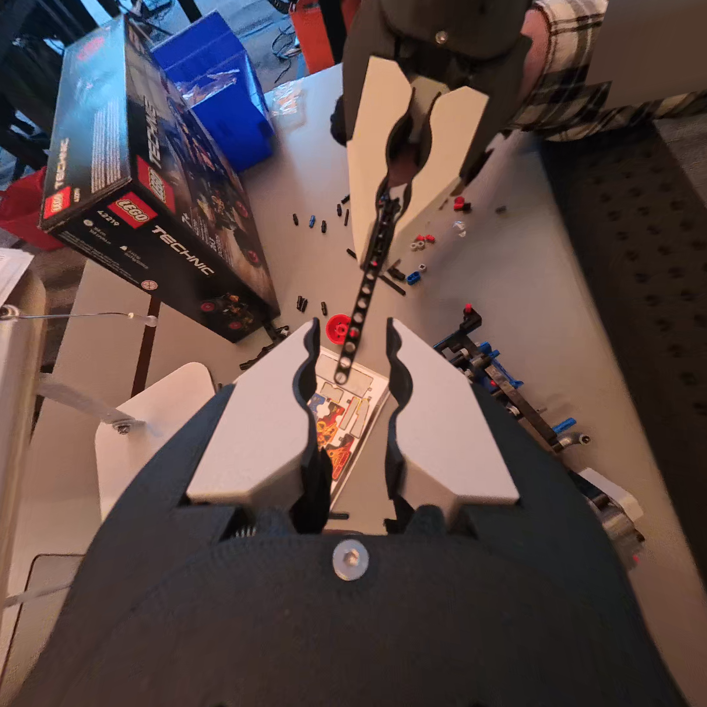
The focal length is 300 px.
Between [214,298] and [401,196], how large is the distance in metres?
0.250

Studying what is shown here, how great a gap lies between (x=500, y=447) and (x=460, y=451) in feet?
0.033

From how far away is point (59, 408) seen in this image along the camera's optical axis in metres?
0.403

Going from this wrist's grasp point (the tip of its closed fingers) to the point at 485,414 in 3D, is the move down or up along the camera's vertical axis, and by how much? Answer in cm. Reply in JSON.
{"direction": "down", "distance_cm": 3.2}

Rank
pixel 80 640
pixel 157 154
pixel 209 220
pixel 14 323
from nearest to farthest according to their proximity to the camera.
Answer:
1. pixel 80 640
2. pixel 14 323
3. pixel 157 154
4. pixel 209 220

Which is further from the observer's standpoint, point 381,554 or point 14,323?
point 14,323

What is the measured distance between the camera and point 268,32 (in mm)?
2041

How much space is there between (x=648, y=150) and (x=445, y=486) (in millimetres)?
398

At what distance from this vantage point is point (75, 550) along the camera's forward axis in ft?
1.065

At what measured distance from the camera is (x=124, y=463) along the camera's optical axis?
0.338m

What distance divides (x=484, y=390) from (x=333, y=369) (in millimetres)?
230

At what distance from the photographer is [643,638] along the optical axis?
0.044 metres

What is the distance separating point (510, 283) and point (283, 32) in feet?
8.974

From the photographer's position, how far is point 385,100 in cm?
15.2

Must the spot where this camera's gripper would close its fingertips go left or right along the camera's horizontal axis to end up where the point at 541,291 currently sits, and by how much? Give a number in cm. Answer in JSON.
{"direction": "right", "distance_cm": 17.9}

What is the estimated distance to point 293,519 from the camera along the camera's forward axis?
25.2 centimetres

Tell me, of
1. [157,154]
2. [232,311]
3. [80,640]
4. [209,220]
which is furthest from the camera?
[232,311]

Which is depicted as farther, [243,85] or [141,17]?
[141,17]

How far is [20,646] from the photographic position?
30.5cm

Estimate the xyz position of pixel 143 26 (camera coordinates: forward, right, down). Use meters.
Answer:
(2.323, -1.645, -2.562)

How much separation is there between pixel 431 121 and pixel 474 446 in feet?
0.537

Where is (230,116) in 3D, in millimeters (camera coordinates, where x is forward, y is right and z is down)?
(390, -161, -311)

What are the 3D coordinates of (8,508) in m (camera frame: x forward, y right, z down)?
(0.169, -0.197, 0.089)

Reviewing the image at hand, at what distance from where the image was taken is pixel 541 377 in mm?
258

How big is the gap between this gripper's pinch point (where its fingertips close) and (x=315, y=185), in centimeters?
34.2

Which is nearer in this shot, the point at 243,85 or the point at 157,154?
the point at 157,154

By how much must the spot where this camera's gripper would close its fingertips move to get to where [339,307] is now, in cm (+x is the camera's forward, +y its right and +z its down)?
(18.5, -1.6, -3.7)
